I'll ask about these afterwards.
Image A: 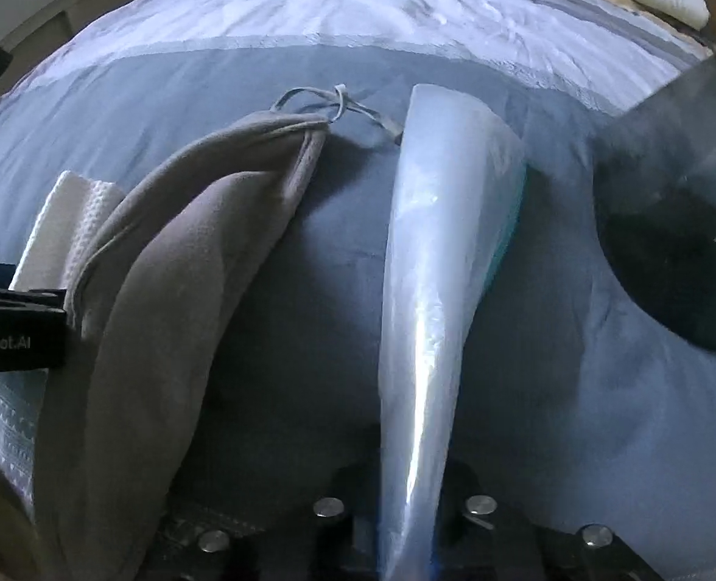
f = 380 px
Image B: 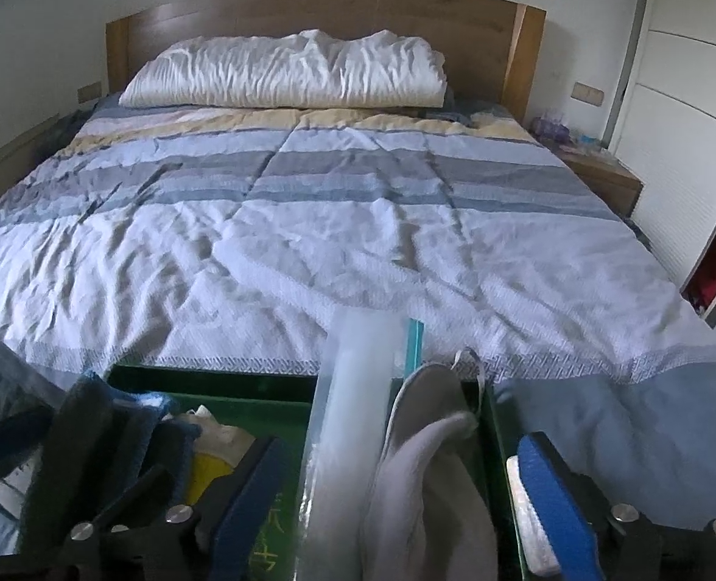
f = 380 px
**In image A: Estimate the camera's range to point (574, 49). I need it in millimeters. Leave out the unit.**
232

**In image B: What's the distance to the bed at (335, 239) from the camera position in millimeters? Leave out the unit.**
446

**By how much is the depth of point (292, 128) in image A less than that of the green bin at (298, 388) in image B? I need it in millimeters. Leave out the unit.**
118

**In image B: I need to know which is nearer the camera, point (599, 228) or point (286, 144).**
point (599, 228)

